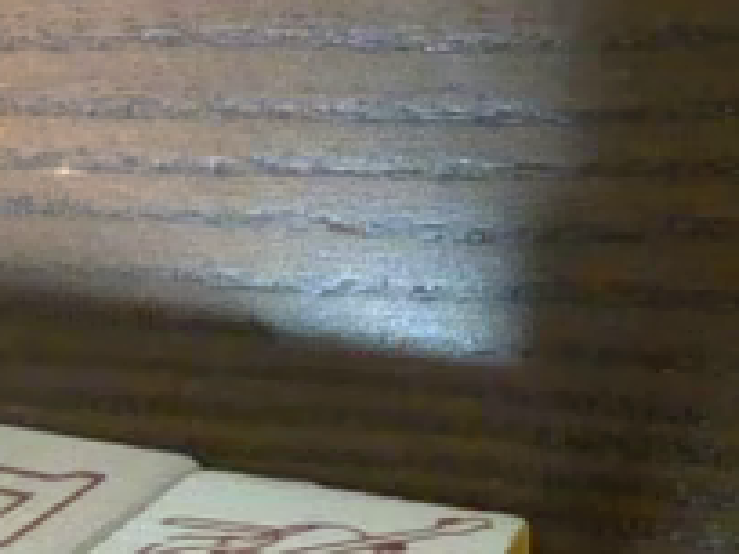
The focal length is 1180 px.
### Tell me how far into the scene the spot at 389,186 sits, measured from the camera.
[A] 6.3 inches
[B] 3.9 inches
B

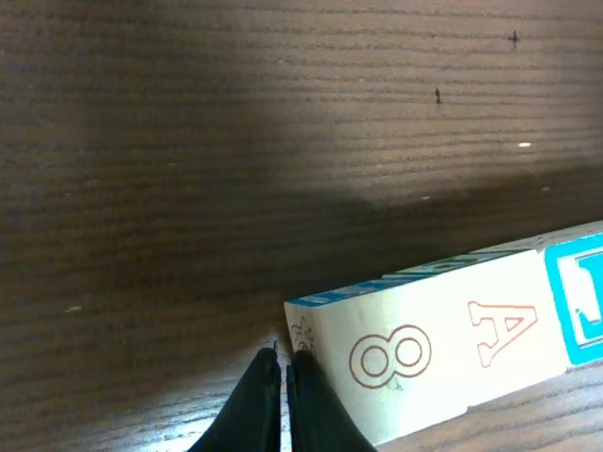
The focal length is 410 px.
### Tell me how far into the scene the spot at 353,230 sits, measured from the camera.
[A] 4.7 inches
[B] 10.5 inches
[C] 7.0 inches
A

